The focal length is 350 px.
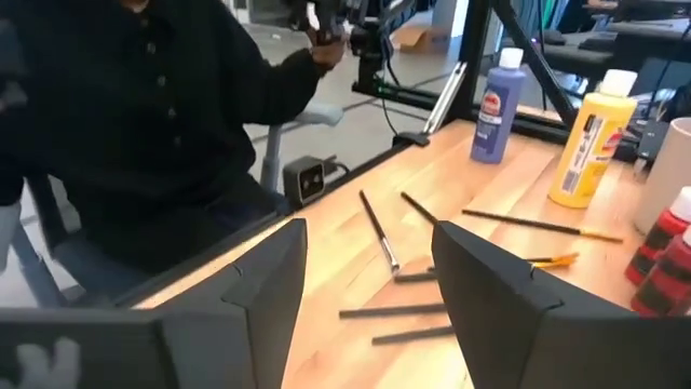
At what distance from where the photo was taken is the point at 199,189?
744 mm

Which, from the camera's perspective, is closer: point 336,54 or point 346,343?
point 346,343

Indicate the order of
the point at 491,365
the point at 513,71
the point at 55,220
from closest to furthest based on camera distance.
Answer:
the point at 491,365 < the point at 513,71 < the point at 55,220

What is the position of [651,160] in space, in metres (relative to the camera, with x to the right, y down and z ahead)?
(0.466, -0.054, 0.522)

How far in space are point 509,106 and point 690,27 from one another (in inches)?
29.19

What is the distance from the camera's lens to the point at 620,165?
1.789ft

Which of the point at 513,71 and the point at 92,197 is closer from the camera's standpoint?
the point at 513,71

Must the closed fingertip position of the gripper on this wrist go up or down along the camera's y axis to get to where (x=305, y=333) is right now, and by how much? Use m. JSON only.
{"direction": "down", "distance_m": 0.093}

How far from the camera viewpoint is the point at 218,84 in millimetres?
675

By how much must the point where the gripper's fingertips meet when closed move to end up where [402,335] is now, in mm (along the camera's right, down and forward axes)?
(38, 94, 173)

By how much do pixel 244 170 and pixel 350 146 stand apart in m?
1.737

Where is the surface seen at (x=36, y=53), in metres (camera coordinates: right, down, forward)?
(-0.412, -0.192, 0.467)

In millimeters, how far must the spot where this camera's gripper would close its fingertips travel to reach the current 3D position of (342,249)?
266

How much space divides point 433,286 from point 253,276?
0.944 ft

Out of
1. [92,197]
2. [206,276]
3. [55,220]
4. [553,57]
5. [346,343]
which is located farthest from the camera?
[553,57]

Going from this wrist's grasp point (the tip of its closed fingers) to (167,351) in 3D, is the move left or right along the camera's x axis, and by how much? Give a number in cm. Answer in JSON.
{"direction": "left", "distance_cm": 2.8}

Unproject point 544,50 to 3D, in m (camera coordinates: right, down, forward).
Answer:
(0.629, -0.455, 1.080)

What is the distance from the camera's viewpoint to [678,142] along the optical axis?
34.6 centimetres

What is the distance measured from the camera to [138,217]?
28.05 inches

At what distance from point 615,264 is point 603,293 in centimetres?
5.6

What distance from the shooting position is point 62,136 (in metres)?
0.541

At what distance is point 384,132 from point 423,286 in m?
2.493

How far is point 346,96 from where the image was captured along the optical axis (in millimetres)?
3459

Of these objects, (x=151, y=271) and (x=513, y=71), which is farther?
(x=151, y=271)

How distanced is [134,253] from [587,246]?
29.82 inches

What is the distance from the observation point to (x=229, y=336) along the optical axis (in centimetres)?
5.0

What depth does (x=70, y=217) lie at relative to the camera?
743 mm
